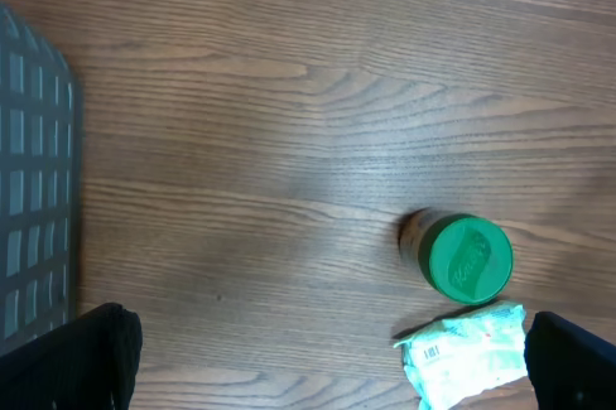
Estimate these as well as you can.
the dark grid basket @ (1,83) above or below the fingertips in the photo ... Above
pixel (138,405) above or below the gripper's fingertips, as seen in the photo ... Below
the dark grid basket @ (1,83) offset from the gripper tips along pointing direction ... 15.7cm
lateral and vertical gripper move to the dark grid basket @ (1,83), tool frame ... Left by 18.3cm; up by 2.3cm
